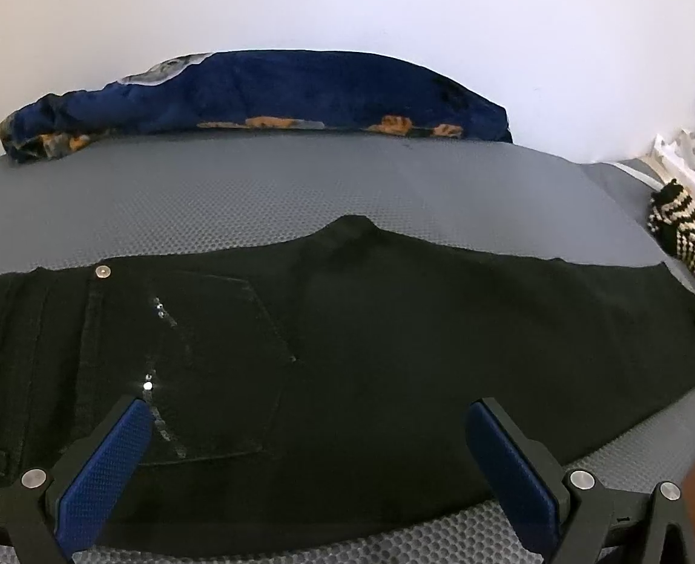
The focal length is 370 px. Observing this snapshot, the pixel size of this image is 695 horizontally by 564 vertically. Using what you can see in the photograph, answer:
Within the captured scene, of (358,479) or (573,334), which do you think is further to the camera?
(573,334)

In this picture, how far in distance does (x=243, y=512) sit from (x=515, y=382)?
7.66 inches

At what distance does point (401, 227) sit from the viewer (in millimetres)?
357

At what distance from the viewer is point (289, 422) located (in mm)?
191

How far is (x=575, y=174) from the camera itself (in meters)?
0.63

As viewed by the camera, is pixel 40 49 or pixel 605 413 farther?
pixel 40 49

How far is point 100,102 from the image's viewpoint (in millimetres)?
372

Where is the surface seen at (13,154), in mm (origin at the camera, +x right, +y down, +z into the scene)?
(-472, -191, 349)

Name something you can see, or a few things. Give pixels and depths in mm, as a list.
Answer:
- navy floral blanket [256, 98]: 437 mm
- grey honeycomb mat [245, 196]: 355 mm

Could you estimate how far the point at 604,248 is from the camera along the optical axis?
427 mm

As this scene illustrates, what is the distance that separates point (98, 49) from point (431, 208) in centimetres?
54.1

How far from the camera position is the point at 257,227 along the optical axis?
1.051 ft

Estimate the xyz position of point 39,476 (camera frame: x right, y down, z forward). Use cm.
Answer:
(-7.0, 4.6, 5.5)

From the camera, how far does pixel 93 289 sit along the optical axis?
0.18 metres

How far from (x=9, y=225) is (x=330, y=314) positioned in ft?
1.16

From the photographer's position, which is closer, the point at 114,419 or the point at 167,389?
the point at 114,419

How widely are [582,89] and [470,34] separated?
33.7cm

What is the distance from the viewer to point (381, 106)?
1.633 ft
